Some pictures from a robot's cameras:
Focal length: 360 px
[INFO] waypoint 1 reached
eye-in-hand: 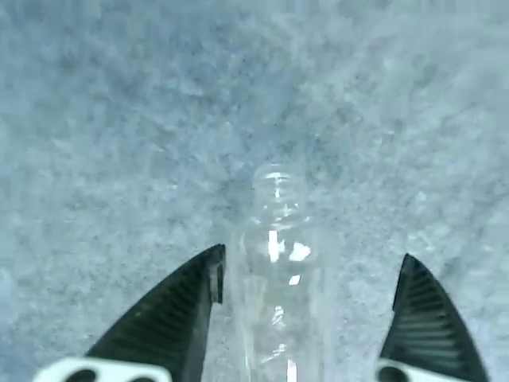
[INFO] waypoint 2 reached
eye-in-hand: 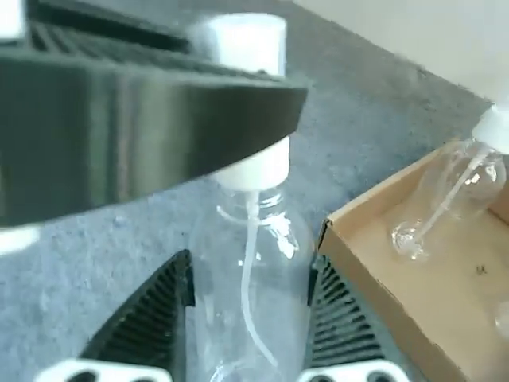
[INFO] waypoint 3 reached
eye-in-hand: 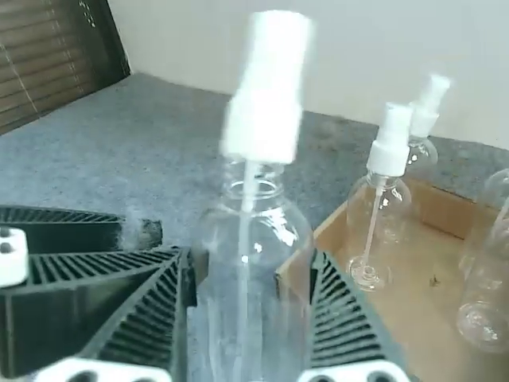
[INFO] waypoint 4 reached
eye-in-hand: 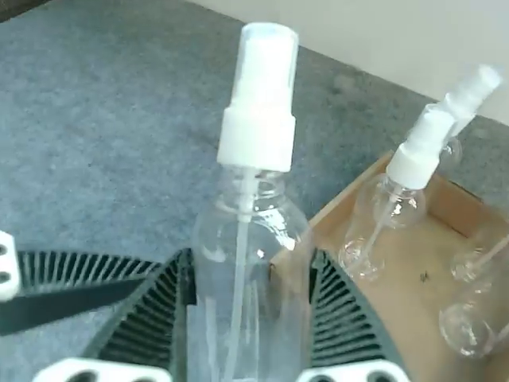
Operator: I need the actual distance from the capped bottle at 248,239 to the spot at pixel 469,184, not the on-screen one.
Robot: 11.7 in
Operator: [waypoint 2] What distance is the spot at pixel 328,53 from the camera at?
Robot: 18.3 in
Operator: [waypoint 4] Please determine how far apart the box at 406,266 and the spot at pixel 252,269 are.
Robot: 8.2 in
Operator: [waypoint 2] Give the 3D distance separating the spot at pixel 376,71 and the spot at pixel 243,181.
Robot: 15.6 in
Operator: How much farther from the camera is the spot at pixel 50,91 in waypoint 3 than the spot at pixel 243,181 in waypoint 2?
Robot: 19.9 in
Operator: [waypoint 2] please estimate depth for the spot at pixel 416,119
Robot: 15.3 in
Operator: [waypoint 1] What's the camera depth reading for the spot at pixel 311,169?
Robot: 5.8 in
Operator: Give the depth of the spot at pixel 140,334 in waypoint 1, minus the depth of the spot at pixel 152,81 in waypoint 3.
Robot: -22.8 in
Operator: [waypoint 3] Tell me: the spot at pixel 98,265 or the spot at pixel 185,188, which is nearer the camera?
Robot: the spot at pixel 98,265
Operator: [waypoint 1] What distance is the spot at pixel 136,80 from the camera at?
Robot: 5.3 in
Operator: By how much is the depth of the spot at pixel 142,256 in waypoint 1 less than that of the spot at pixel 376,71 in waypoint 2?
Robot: 11.1 in
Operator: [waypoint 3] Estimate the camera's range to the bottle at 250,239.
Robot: 4.3 in
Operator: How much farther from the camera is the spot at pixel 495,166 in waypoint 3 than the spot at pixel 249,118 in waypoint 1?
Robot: 9.5 in
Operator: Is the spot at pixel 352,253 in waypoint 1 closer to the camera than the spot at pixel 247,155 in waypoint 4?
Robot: no
